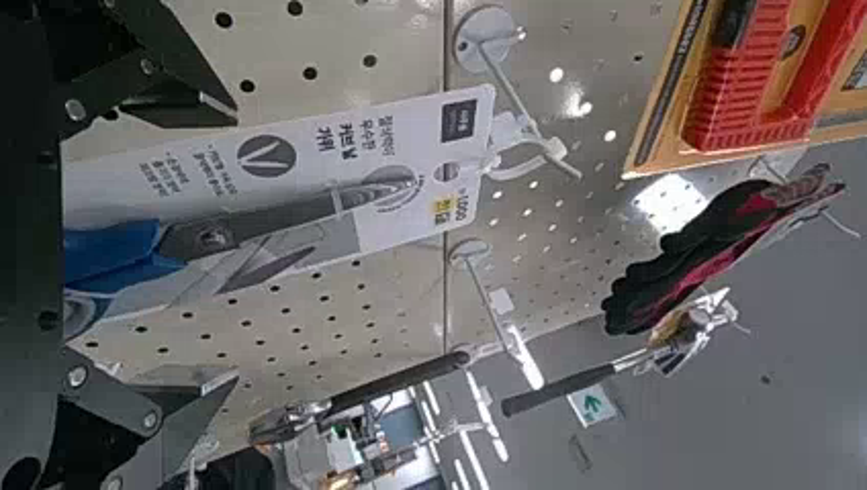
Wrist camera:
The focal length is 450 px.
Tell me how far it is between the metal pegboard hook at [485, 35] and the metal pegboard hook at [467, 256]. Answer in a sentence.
From the metal pegboard hook at [485, 35] to the metal pegboard hook at [467, 256] it is 17.4 centimetres.
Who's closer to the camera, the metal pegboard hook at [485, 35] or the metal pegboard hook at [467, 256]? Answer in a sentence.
In the depth comparison of the metal pegboard hook at [485, 35] and the metal pegboard hook at [467, 256], the closer one is the metal pegboard hook at [485, 35].
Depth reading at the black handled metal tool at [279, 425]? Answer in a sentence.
The range from the camera to the black handled metal tool at [279, 425] is 26.6 centimetres.
